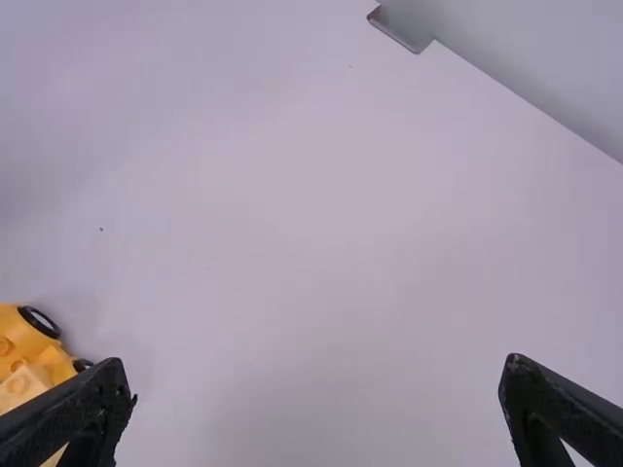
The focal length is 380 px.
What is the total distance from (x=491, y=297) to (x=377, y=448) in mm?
134

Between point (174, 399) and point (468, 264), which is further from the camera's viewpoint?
point (468, 264)

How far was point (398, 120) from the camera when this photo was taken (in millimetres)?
330

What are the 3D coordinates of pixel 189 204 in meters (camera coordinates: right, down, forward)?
(-0.091, -0.024, 0.280)

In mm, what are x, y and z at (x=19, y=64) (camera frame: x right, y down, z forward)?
(-238, -141, 308)

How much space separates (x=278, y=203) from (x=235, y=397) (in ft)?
0.450

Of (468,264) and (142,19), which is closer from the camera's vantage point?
(468,264)

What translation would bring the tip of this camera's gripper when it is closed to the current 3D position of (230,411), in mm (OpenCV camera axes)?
(-51, 72, 139)

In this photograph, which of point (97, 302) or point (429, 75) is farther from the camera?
point (429, 75)

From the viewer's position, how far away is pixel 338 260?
0.909 feet

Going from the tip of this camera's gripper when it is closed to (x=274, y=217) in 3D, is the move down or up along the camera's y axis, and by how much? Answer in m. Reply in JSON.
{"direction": "up", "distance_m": 0.050}

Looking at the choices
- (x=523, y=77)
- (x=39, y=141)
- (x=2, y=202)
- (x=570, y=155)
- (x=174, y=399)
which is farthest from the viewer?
(x=523, y=77)

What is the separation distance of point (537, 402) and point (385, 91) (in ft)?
1.016

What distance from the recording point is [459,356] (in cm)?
26.1

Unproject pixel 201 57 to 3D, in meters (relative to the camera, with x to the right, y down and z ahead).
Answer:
(-0.097, -0.158, 0.331)

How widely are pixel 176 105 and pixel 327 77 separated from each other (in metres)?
0.132

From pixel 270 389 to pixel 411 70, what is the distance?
0.300 metres

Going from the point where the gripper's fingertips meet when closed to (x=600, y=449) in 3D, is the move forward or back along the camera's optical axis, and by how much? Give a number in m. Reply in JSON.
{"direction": "back", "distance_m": 0.032}

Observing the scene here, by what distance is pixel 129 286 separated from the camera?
254mm

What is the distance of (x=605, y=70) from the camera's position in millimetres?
319

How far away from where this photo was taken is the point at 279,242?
0.277m

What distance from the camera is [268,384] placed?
24.2 centimetres

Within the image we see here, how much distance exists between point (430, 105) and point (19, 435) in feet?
1.155

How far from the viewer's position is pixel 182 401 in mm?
233

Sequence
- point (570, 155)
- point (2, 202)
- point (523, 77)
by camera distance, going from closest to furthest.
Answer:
point (2, 202) < point (570, 155) < point (523, 77)

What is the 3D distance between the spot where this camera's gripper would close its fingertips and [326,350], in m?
0.164

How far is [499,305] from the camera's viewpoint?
0.278 m
